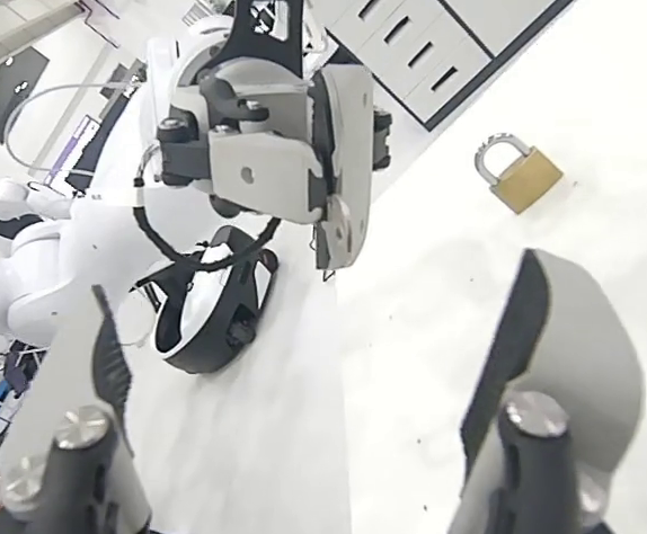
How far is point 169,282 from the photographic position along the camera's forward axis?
2.579 meters

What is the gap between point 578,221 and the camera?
1.245 feet

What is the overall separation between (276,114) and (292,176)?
0.107ft

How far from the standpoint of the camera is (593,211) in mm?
376

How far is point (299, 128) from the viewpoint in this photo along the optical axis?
0.269 m

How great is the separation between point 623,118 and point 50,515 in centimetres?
43.7

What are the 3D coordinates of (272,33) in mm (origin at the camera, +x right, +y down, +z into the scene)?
(-26, -123, 279)

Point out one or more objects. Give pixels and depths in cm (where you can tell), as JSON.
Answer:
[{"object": "key", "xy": [342, 230], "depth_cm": 27.7}, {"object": "padlock", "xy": [517, 174]}]

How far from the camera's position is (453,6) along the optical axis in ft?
6.926

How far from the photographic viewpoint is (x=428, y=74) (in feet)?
7.416

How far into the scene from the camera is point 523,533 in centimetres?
8.2

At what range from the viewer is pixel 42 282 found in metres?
0.467

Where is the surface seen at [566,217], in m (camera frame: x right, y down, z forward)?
(0.169, -0.035, 0.391)
